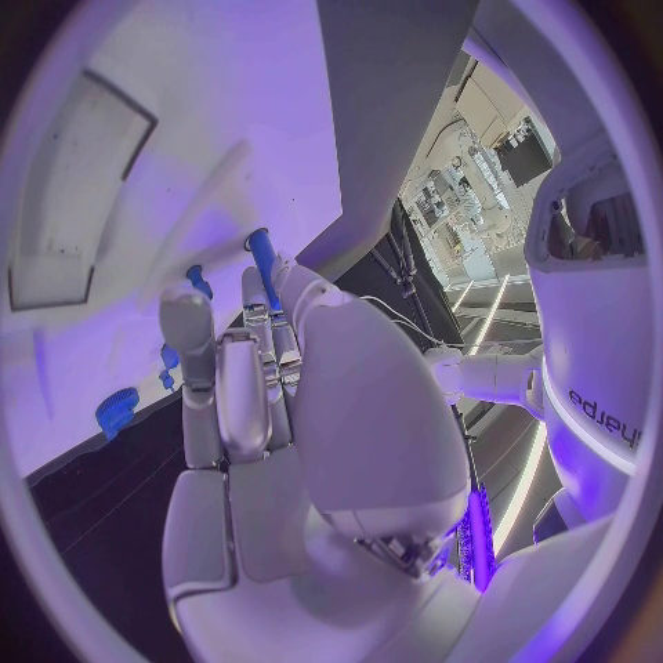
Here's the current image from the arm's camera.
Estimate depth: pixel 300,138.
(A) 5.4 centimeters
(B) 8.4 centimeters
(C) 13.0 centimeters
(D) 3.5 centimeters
B
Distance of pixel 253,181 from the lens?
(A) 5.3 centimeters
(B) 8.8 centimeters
B
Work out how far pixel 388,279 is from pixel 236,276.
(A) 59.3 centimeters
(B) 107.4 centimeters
A
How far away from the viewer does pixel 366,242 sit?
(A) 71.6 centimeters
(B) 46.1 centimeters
B
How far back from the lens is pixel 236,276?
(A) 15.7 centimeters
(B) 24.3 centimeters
A
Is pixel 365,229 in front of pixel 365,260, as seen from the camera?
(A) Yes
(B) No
A
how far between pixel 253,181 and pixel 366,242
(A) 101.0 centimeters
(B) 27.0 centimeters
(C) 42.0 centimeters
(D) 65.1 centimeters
C
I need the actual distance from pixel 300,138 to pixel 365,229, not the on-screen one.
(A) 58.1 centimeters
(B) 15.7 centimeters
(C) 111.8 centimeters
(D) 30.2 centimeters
D
